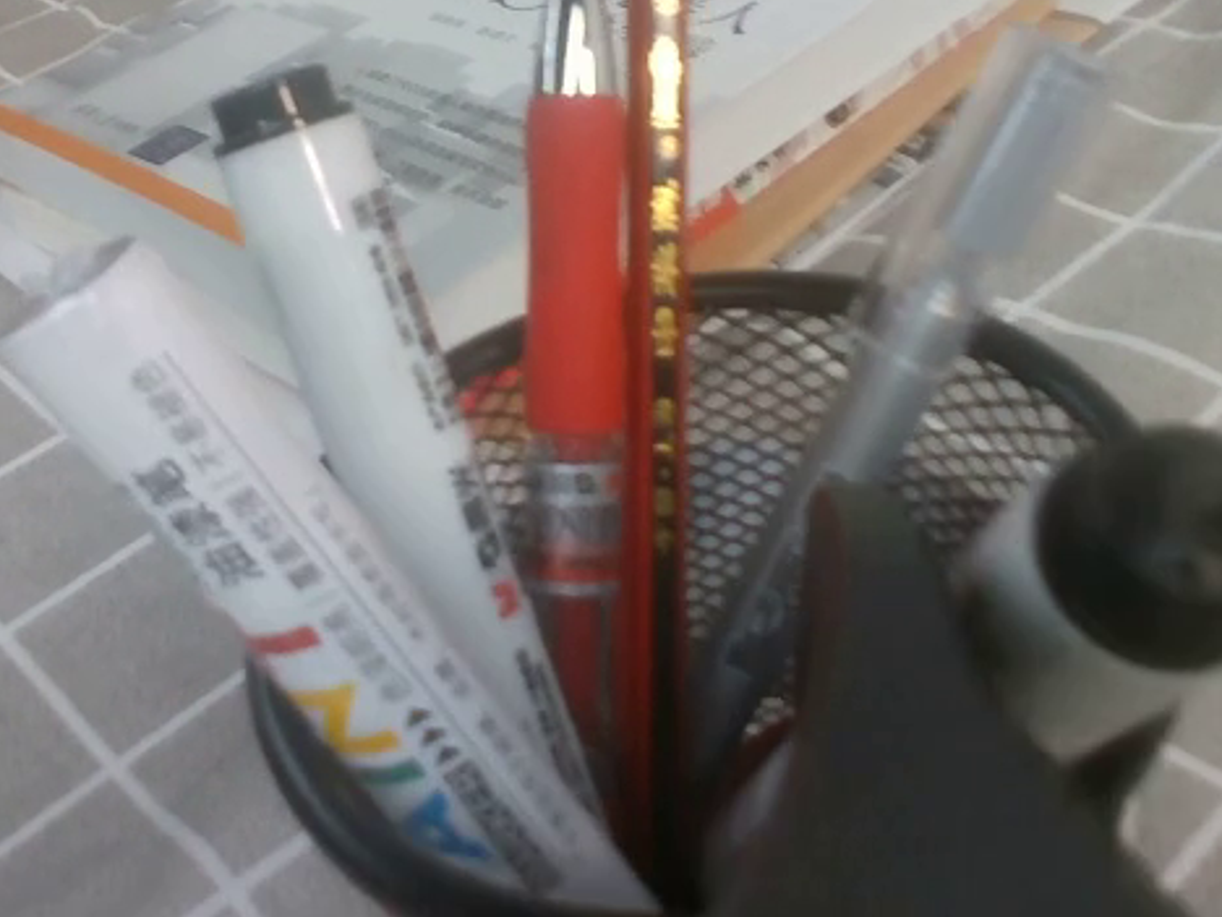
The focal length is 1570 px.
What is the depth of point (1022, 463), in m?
0.171
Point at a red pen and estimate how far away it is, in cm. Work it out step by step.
Position in the image: (575, 116)
Edge pixels: (525, 382), (622, 382)
Size in pixels = 622 - 525 = 97 px
Actual size ≈ 1.1 cm
Depth = focal length × actual size / size in pixels = 1570 × 1.1 / 97 = 17.8 cm
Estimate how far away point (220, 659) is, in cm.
28.8
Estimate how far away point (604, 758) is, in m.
0.182
